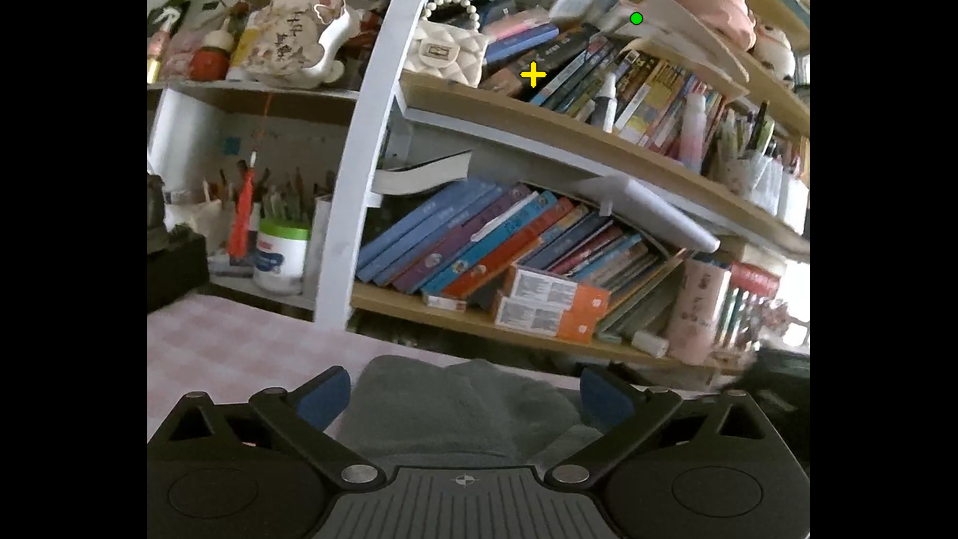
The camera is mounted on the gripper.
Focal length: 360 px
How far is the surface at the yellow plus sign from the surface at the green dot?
20.3 centimeters
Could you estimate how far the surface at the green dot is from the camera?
42.1 centimeters
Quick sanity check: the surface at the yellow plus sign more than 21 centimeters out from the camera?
yes
